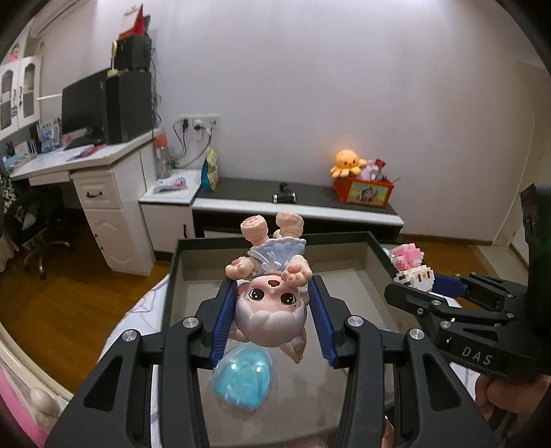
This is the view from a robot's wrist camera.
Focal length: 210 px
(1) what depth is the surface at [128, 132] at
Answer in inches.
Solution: Measured from the camera, the surface at [128, 132] is 32.2 in away.
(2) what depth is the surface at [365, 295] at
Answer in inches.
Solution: Measured from the camera, the surface at [365, 295] is 10.7 in away.
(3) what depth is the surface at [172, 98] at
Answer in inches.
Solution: Measured from the camera, the surface at [172, 98] is 38.8 in away.
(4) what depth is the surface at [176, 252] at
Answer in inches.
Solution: Measured from the camera, the surface at [176, 252] is 9.3 in away.
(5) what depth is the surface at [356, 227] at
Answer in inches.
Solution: Measured from the camera, the surface at [356, 227] is 42.0 in away.
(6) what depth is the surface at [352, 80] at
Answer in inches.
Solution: Measured from the camera, the surface at [352, 80] is 37.1 in away.
